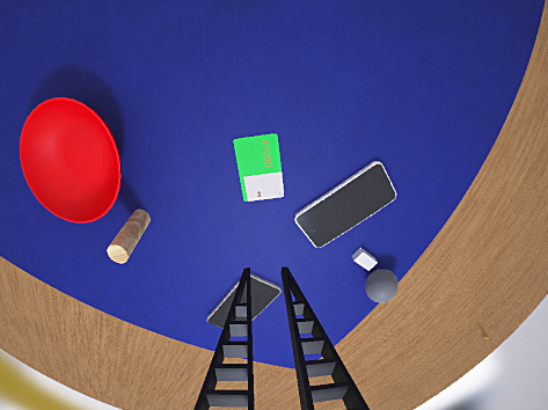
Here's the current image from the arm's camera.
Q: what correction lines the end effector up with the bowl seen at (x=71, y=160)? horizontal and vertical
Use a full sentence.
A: The in-plane displacement between the gripper axis and the bowl seen at (x=71, y=160) amounts to 26.2 cm left and 1.7 cm up.
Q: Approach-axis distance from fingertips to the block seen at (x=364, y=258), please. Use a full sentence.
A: In the pointing direction, the distance still to close between the jaws and the block seen at (x=364, y=258) is 19.9 cm.
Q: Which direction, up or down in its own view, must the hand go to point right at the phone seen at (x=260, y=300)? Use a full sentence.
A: To point straight at the phone seen at (x=260, y=300), the robot's hand shifts in its camera picture down.
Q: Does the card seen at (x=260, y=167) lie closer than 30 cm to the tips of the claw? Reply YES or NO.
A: YES
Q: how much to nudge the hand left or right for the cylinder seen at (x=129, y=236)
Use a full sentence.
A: The sideways correction needed to align the end effector with the cylinder seen at (x=129, y=236) is 15.6 cm left.
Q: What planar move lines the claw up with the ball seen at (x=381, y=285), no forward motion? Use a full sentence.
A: Centering the claw on the ball seen at (x=381, y=285) means moving it 20.0 cm right and 17.3 cm down.
